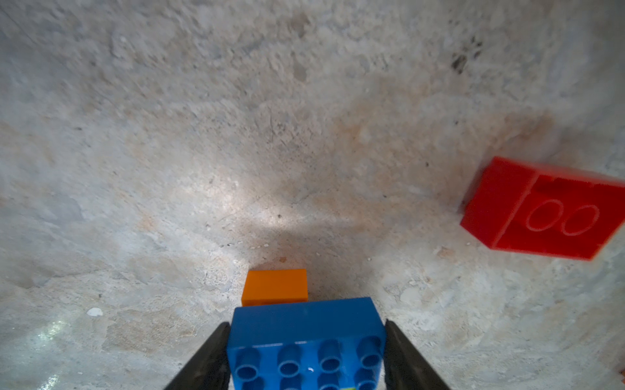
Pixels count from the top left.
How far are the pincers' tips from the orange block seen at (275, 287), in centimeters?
2.4 cm.
